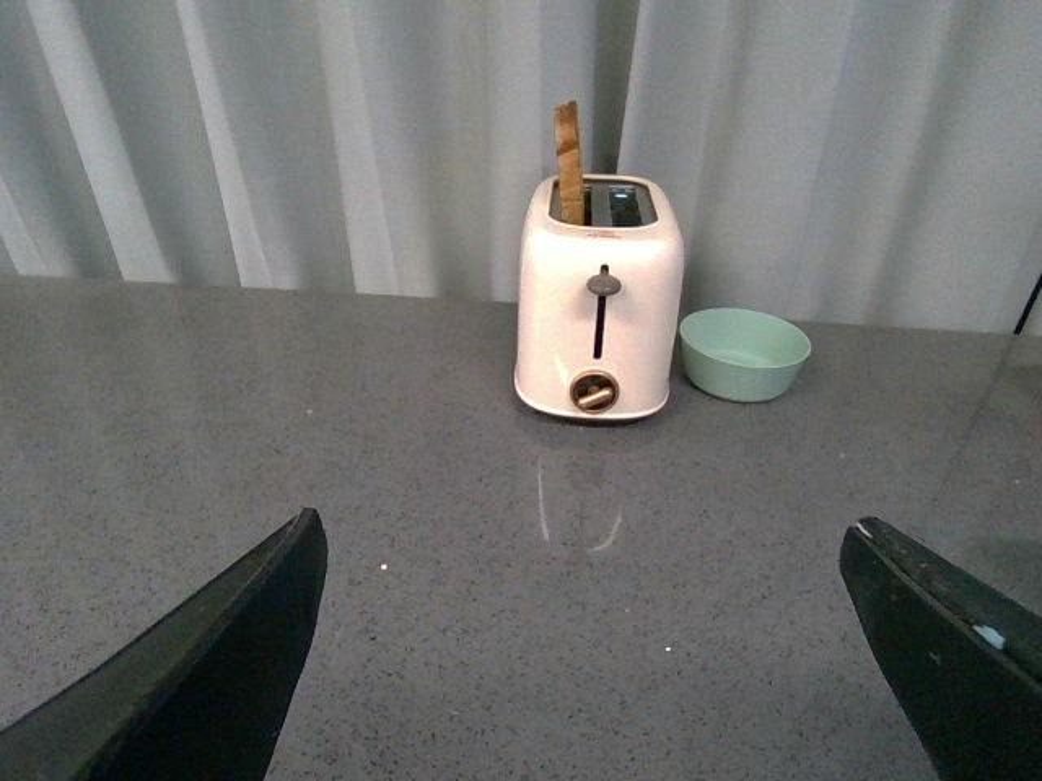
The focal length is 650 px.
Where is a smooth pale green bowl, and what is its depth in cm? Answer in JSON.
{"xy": [751, 345], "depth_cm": 66.2}
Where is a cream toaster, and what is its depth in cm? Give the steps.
Location: (598, 296)
Edges: (520, 293), (678, 301)
Size in pixels = √((678 - 520)² + (301 - 293)²) = 158 px
Real size ≈ 12.3 cm
Depth = focal length × real size / size in pixels = 650 × 12.3 / 158 = 50.6 cm
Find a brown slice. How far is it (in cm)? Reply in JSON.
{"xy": [565, 114], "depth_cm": 51.7}
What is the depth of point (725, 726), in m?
0.331
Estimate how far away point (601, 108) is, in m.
0.660
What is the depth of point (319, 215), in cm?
76.4
